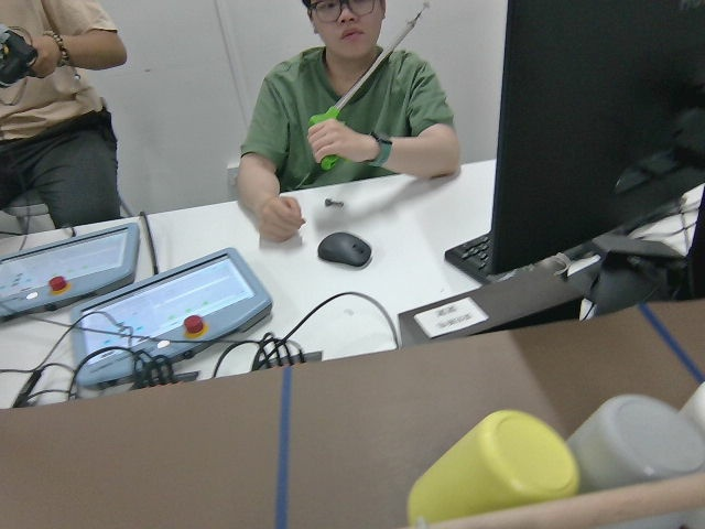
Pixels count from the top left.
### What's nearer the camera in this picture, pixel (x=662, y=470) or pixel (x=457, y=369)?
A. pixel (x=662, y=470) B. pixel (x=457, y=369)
A

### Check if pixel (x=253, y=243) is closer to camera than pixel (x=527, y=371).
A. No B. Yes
A

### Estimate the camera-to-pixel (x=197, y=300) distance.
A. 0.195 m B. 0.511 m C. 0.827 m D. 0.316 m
C

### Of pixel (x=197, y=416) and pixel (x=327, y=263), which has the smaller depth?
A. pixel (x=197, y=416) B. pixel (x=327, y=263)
A

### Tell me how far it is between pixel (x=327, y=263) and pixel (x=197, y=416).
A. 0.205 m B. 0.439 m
B

